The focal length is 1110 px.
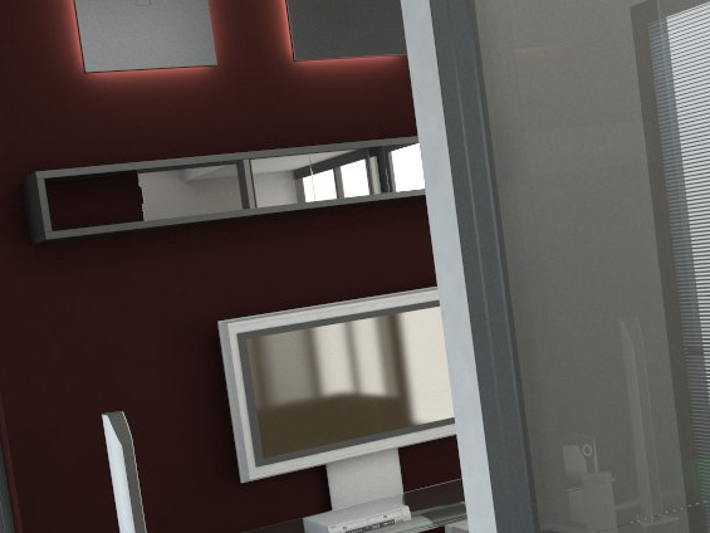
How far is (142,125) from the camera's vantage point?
5438 millimetres

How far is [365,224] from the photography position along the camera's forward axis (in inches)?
236

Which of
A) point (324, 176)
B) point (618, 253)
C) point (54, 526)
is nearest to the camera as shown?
point (618, 253)

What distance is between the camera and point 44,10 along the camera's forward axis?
206 inches

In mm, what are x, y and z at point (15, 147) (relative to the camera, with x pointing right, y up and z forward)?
(-1575, 552, 5134)

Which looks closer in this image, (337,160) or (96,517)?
(96,517)

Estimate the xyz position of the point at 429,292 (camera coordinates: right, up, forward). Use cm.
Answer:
(39, -14, 594)

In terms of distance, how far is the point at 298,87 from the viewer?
19.2 feet

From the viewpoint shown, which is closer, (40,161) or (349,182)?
(40,161)

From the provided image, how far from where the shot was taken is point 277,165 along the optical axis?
17.9 ft

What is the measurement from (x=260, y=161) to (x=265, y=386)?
1096mm

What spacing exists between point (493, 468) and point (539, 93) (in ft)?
1.20

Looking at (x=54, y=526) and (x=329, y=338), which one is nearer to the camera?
(x=54, y=526)

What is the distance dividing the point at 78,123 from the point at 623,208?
4675mm

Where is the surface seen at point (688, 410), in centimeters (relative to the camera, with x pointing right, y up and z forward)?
(26, -11, 87)

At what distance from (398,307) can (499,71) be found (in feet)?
15.8

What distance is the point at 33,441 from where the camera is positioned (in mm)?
5083

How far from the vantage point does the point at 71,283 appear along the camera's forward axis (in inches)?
205

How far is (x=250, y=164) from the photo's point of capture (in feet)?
17.6

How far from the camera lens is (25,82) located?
5.17 meters

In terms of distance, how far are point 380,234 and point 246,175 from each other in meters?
0.98

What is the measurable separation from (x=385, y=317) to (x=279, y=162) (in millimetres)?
991

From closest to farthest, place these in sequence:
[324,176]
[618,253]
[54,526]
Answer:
[618,253]
[54,526]
[324,176]
